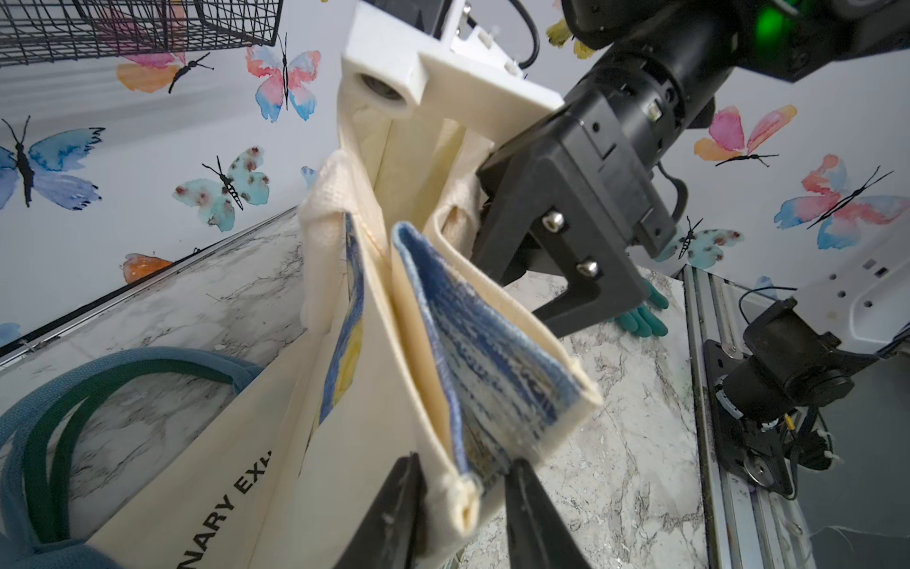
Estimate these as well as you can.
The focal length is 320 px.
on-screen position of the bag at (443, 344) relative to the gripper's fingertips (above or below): above
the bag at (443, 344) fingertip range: 4 centimetres
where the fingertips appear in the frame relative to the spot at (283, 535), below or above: above
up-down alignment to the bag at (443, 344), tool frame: 3 centimetres up
